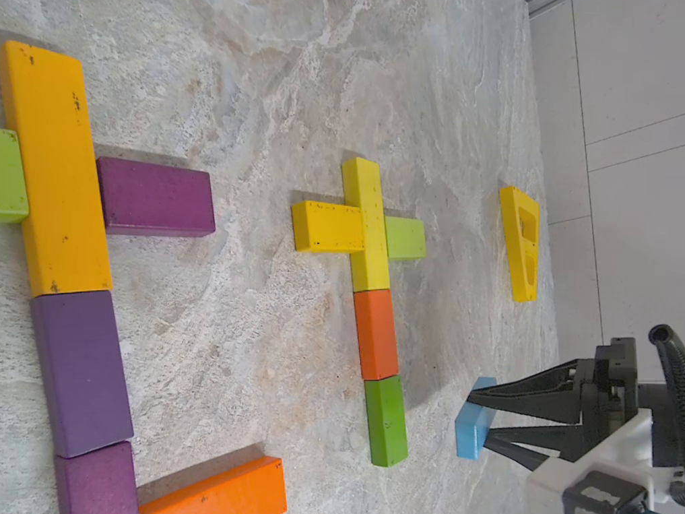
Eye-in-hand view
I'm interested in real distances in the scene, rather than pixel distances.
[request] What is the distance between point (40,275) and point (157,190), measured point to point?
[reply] 6.5 centimeters
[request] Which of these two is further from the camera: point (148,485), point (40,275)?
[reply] point (148,485)
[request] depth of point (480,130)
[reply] 57.7 centimeters
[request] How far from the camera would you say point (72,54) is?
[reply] 19.4 centimeters
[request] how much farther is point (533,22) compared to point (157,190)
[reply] 63.5 centimeters
